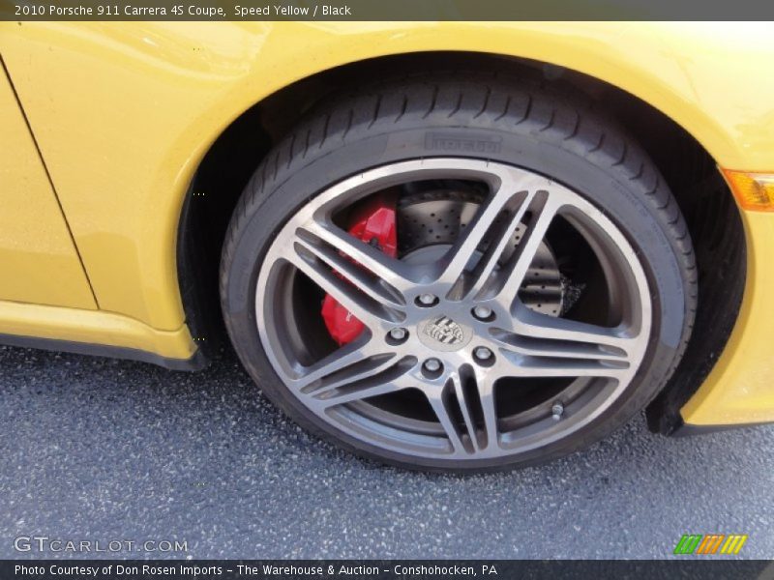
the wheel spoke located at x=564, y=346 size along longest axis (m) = 0.18
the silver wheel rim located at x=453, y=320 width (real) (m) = 0.49
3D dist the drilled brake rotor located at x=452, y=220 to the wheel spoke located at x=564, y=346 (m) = 0.21
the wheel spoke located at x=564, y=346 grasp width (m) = 0.07
